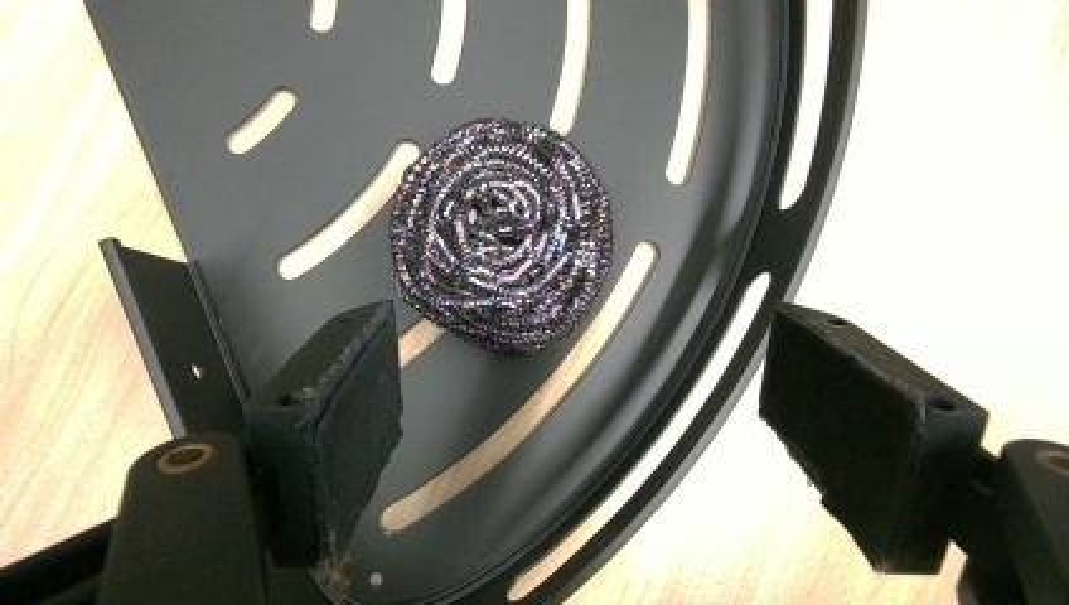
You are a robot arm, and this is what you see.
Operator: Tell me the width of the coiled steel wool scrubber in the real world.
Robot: 5.4 cm.
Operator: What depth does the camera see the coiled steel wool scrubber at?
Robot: 12.9 cm.
